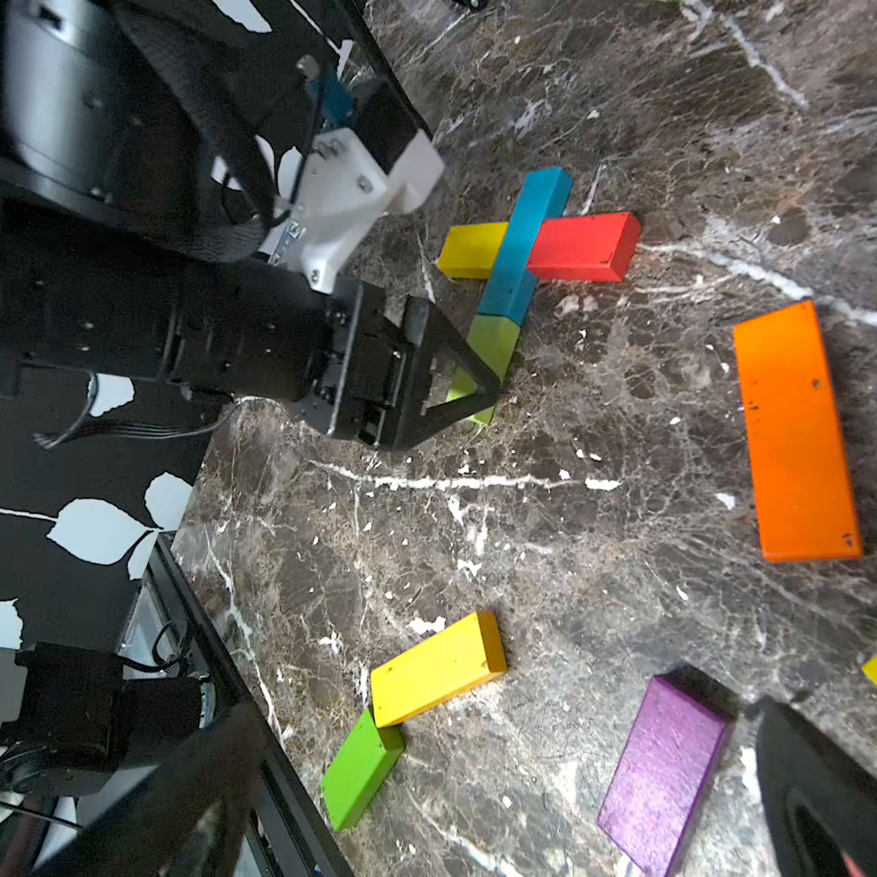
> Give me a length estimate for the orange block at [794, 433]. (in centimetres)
8.9
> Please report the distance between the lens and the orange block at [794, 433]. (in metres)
0.177
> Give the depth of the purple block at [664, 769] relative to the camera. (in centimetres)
17.8
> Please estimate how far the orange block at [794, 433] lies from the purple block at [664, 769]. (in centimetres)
12.3
